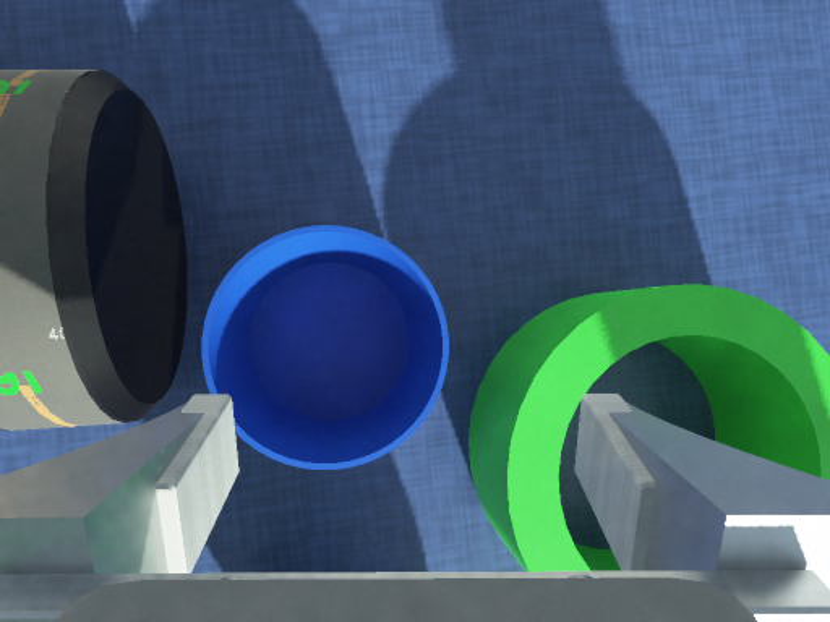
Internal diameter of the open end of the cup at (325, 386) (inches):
2.3
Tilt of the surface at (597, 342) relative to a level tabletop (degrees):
0
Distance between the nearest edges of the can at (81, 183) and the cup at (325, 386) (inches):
0.5
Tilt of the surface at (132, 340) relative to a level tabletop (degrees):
90
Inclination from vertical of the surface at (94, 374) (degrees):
31
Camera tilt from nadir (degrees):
7
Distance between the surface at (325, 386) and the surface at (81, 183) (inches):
3.9
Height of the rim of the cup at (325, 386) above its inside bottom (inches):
1.8
